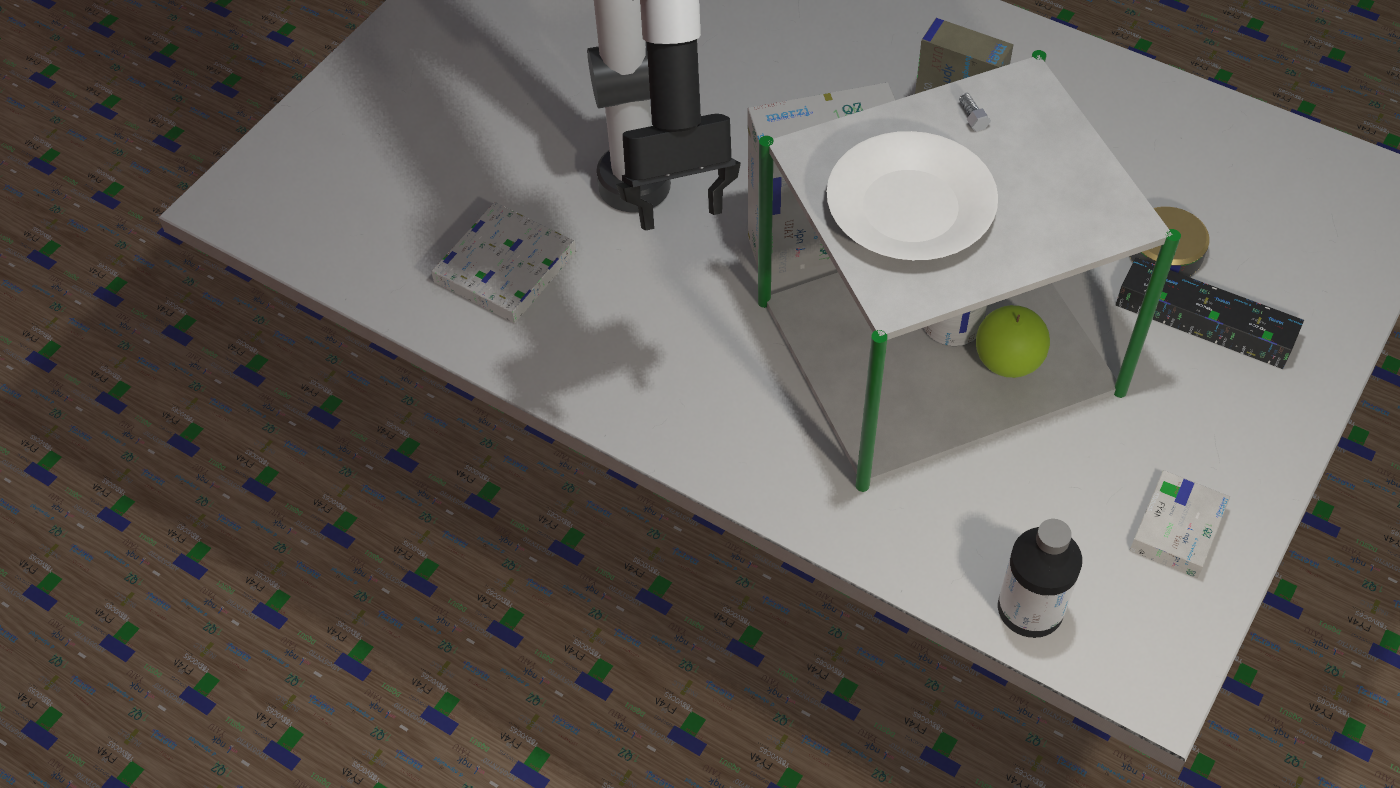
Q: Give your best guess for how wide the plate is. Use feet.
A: The plate: about 0.5 feet.
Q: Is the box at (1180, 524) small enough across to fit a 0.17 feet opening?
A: No
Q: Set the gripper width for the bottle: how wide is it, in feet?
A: It measures about 0.2 feet.
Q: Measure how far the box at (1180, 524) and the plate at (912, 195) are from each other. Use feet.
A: They're about 1.4 feet apart.
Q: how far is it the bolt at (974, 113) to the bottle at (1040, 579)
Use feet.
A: The distance is about 1.5 feet.
